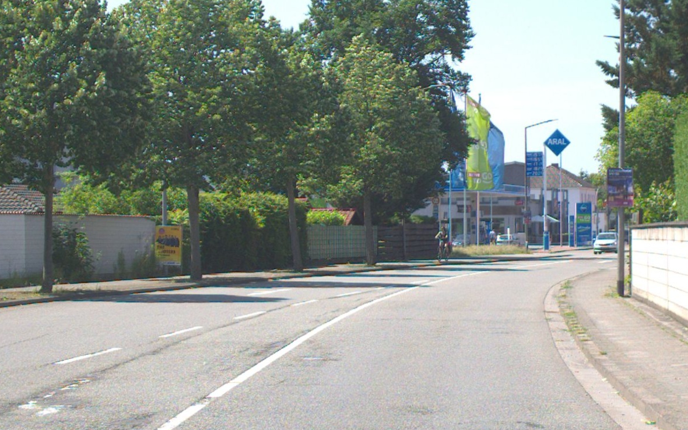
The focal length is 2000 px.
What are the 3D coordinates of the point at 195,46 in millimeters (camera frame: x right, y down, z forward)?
(-4068, -4577, 55048)

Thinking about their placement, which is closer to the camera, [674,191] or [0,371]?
[0,371]

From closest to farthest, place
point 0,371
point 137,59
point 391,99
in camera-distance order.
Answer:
point 0,371 → point 137,59 → point 391,99

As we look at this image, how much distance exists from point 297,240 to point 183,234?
39.7 ft

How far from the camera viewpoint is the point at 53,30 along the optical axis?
44.4 metres

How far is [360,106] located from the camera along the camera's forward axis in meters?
68.3

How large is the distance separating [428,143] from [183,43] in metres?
25.7

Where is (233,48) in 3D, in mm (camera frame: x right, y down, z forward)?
(-3268, -4912, 59445)

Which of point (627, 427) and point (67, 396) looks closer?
point (627, 427)

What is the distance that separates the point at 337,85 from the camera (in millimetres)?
68568

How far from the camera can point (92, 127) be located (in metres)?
43.4

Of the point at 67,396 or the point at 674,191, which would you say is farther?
the point at 674,191

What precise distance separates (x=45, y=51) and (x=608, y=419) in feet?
96.9

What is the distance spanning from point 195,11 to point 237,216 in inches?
555

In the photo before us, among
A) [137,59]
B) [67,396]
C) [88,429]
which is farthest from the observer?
[137,59]

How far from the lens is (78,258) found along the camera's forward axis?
183 feet

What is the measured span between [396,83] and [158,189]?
14825 millimetres

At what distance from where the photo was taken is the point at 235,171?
59842 mm

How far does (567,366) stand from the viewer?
22.5m

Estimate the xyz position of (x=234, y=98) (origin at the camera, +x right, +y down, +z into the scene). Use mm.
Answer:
(-2979, -3145, 54405)

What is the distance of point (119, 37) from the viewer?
44.1 meters

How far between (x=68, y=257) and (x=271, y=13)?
46.7 ft

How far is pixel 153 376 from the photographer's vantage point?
20618 millimetres
